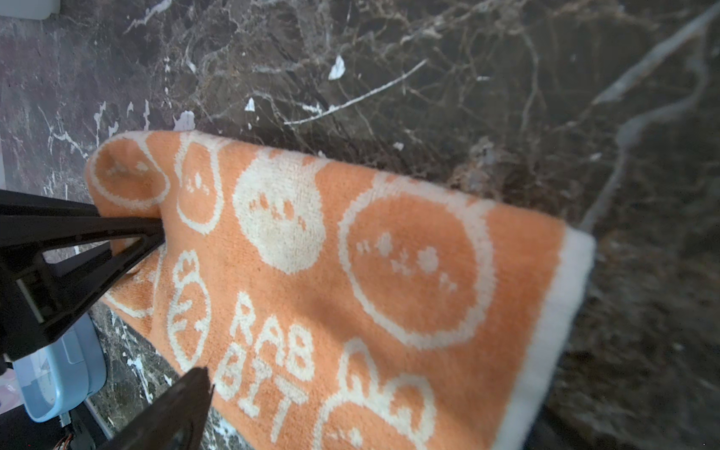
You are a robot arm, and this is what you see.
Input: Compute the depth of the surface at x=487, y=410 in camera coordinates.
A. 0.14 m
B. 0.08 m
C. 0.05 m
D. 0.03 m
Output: B. 0.08 m
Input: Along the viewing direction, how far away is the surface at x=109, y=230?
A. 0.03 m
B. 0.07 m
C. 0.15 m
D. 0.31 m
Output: C. 0.15 m
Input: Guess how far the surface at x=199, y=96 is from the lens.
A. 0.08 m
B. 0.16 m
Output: B. 0.16 m
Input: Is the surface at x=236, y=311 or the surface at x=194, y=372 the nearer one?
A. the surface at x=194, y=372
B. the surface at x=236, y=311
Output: A. the surface at x=194, y=372
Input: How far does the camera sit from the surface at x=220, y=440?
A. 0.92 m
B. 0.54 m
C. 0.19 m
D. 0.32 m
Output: C. 0.19 m
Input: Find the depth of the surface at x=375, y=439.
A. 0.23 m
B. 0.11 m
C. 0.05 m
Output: B. 0.11 m
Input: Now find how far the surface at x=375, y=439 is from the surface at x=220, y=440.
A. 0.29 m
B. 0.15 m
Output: B. 0.15 m
